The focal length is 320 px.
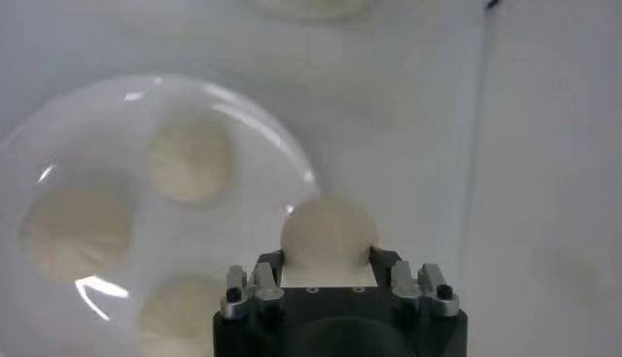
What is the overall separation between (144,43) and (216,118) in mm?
103

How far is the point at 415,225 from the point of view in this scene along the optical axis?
0.42 meters

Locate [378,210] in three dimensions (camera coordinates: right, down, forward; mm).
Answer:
(82, 32, 404)

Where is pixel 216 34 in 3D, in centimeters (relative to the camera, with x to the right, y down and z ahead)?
(-10.4, -16.1, 34.0)

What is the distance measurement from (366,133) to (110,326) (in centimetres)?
34.3

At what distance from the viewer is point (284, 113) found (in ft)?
1.20

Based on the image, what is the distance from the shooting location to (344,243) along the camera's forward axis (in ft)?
0.79

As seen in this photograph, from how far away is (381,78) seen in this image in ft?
1.33

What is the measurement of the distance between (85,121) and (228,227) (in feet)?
0.54

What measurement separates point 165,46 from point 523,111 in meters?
0.48

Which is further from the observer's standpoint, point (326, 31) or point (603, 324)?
point (603, 324)

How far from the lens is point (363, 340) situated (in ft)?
0.43

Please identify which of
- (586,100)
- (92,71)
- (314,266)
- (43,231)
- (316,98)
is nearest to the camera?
(314,266)

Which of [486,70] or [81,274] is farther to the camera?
[486,70]

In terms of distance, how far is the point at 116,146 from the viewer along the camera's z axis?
302 millimetres

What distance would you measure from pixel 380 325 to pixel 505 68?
46.1 cm

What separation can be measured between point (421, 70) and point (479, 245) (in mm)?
253

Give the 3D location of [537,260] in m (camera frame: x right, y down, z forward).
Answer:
(0.326, 0.111, 0.461)

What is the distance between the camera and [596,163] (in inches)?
20.03

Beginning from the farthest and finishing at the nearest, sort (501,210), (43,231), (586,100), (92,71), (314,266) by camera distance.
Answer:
1. (586,100)
2. (501,210)
3. (92,71)
4. (43,231)
5. (314,266)

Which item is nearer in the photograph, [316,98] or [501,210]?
[316,98]

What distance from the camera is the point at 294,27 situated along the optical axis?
0.37 metres

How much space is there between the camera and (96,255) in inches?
10.96
